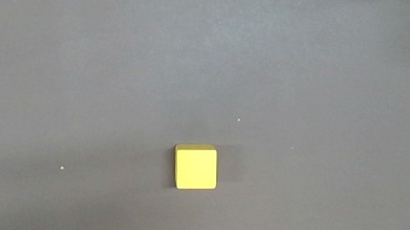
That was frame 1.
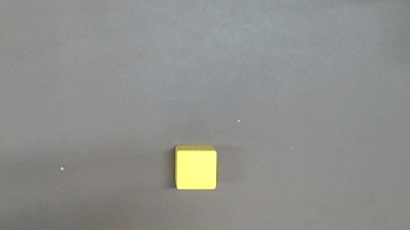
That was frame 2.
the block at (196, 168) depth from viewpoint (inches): 23
